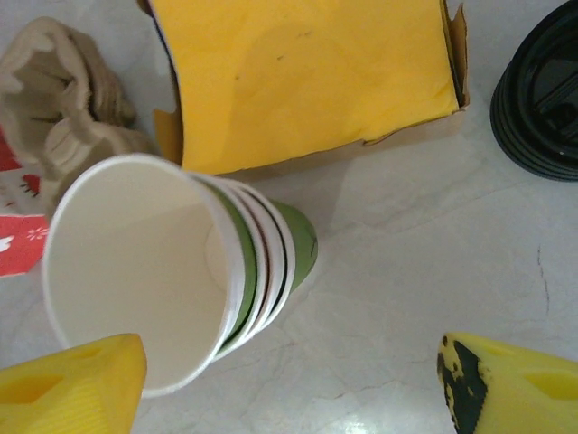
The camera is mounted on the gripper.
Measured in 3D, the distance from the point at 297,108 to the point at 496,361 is 0.204m.
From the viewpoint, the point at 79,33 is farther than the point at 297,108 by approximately 0.051m.
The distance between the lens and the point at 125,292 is 0.176m.
